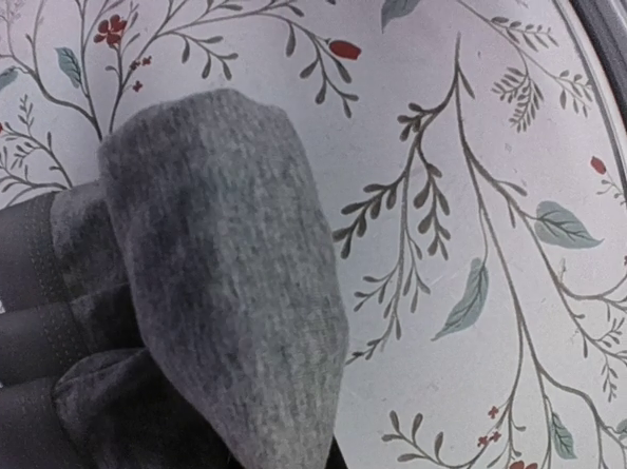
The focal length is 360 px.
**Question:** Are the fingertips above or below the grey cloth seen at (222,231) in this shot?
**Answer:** below

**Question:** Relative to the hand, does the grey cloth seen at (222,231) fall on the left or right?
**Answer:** left

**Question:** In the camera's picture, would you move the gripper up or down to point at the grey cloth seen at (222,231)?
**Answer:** up

